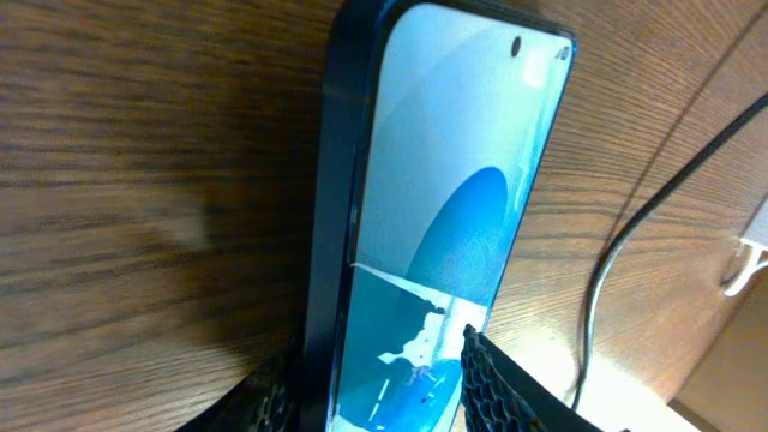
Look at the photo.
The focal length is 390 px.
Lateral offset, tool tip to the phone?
1.0 cm right
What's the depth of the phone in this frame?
around 6.5 cm
